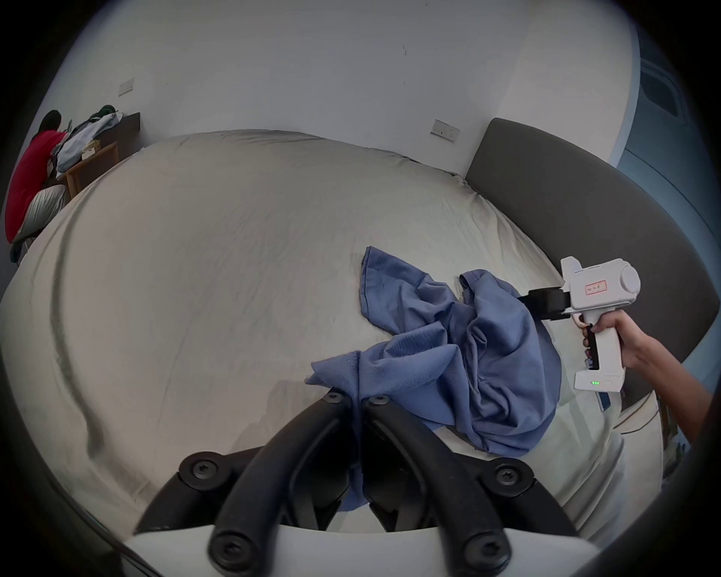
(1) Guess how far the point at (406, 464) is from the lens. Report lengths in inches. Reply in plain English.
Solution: It's 2.1 inches away.
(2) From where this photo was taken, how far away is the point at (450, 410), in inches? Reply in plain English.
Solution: Its depth is about 6.6 inches.
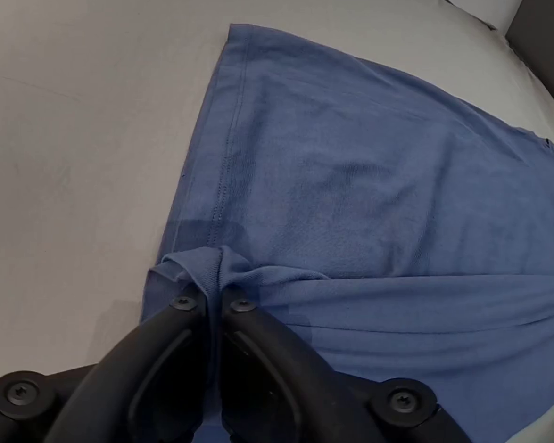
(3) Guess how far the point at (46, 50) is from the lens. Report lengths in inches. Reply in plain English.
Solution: It's 5.8 inches away.
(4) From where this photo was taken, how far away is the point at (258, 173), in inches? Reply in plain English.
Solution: Its depth is about 6.6 inches.
